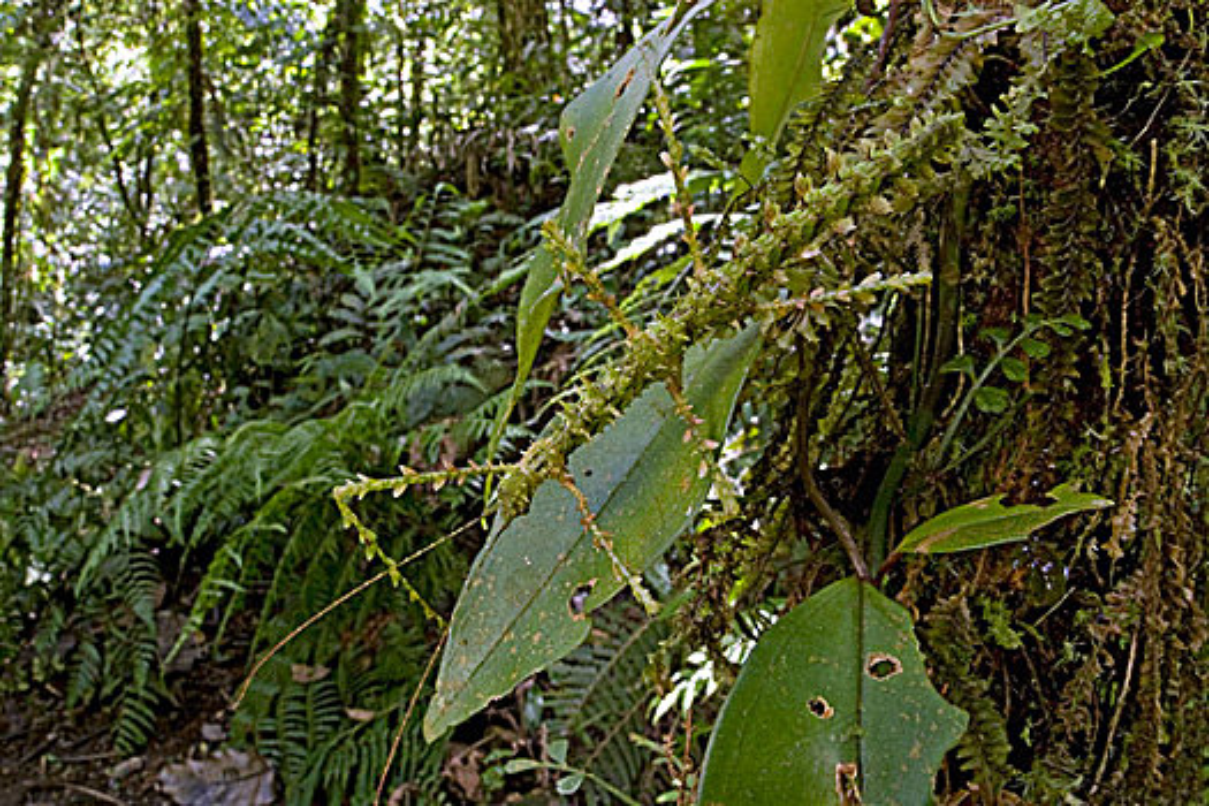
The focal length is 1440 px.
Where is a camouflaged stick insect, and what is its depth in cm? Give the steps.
Position in the image: (717, 300)
Opposite edges: (500, 489), (956, 116)
Span in pixels = sqrt((956 - 500)^2 + (489 - 116)^2) = 589 px
True span ≈ 11.9 cm
Distance from the camera = focal length * true span / span in pixels = 1440 * 11.9 / 589 = 29.1 cm
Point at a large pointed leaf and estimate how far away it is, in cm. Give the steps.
Position in the image: (558, 546)
Opposite edges: (424, 731), (756, 325)
Span in pixels = sqrt((756 - 424)^2 + (731 - 325)^2) = 524 px
True span ≈ 10.6 cm
Distance from the camera = focal length * true span / span in pixels = 1440 * 10.6 / 524 = 29.1 cm
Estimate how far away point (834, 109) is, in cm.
33.2
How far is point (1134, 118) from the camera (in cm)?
35.6
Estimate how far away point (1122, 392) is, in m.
0.358
